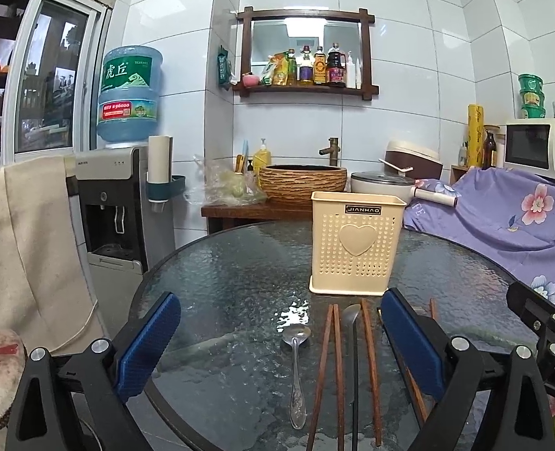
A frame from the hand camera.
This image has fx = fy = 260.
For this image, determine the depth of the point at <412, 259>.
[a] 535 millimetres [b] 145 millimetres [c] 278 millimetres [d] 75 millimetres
[a] 535 millimetres
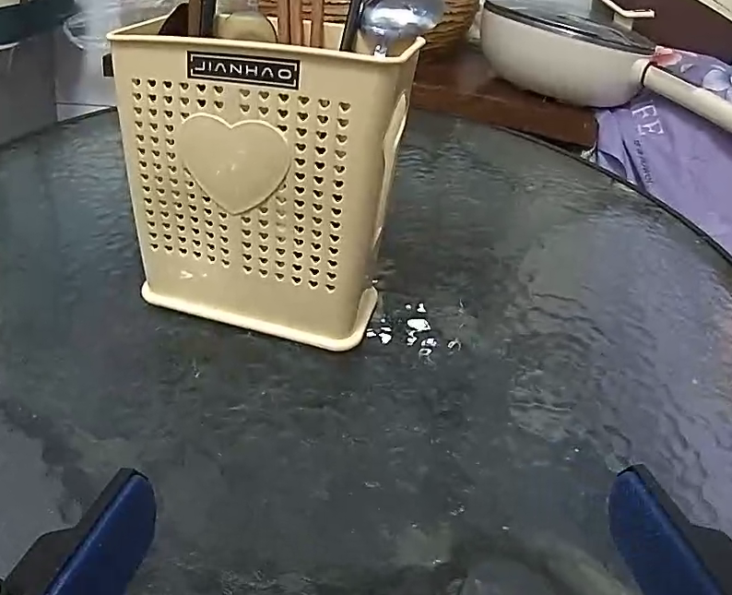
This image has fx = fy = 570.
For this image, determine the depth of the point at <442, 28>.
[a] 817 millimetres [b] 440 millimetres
[a] 817 millimetres
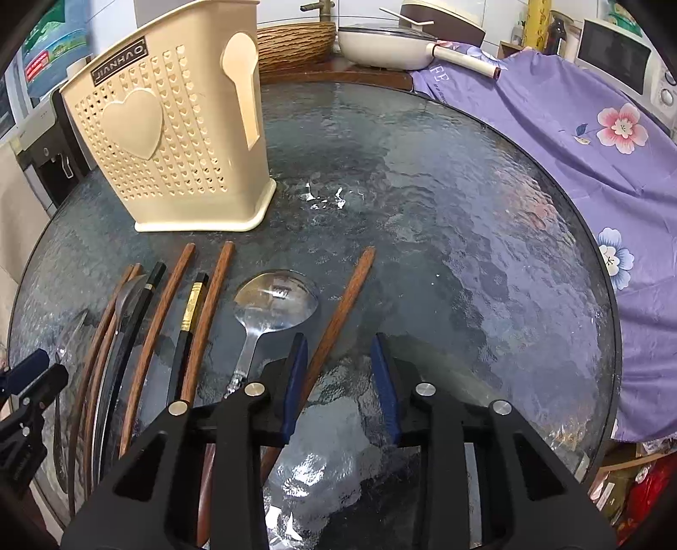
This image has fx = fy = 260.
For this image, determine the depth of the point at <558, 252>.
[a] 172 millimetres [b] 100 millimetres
[a] 172 millimetres
